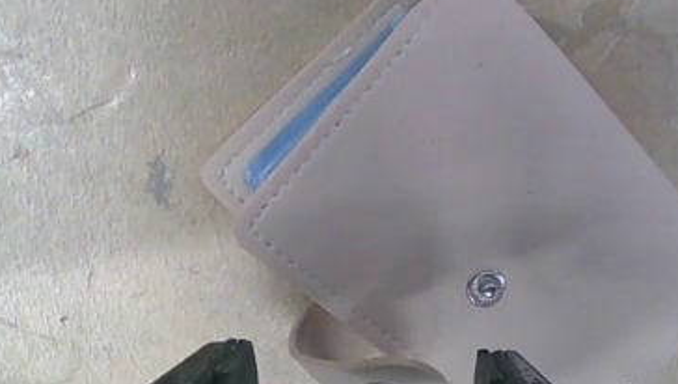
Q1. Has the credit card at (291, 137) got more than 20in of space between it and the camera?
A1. No.

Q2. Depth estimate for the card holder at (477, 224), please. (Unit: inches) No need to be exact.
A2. 7in.

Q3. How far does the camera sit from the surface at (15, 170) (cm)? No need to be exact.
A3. 18cm.

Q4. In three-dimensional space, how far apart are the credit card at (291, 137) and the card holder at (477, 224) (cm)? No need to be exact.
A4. 4cm.

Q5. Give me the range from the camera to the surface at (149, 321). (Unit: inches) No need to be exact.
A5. 7in.

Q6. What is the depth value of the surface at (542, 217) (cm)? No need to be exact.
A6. 17cm.

